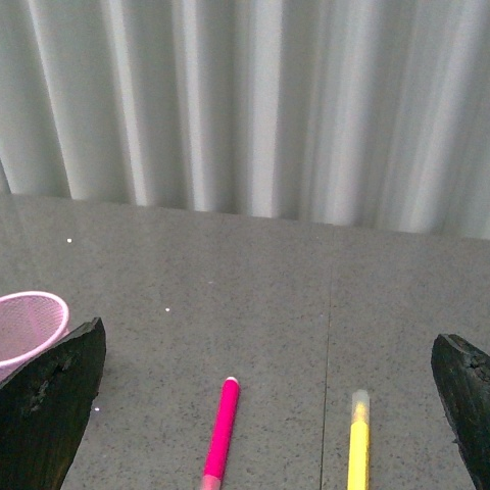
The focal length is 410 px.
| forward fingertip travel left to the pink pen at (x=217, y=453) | 4.8 inches |
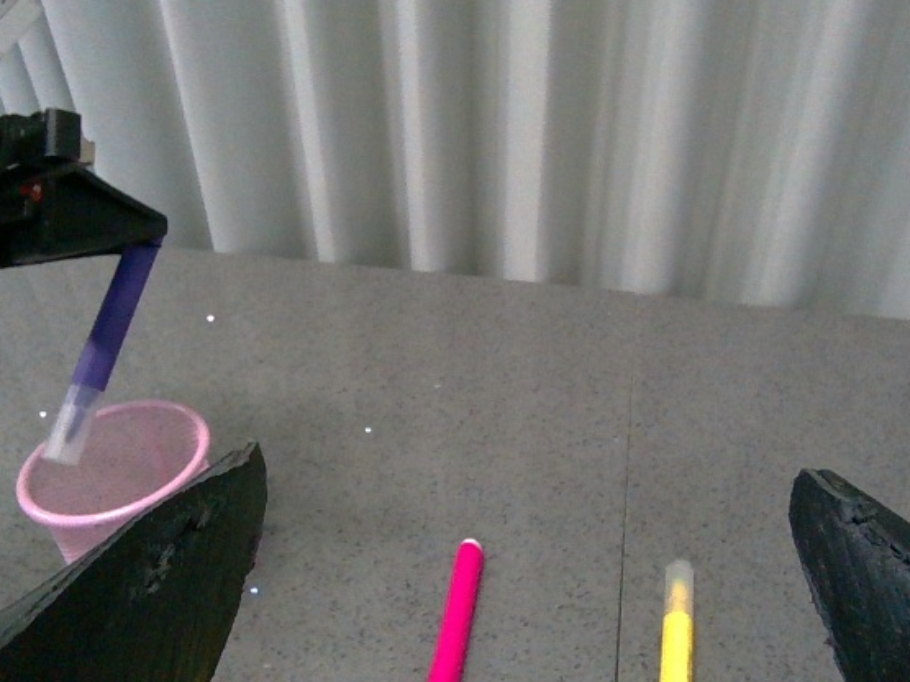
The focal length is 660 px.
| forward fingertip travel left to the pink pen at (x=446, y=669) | 4.6 inches |
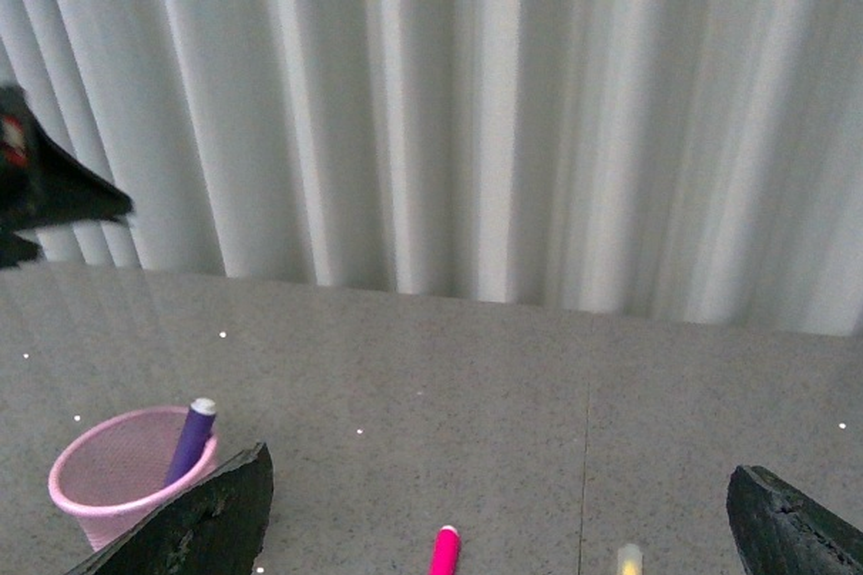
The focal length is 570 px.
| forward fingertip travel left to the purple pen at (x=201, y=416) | 7.3 inches |
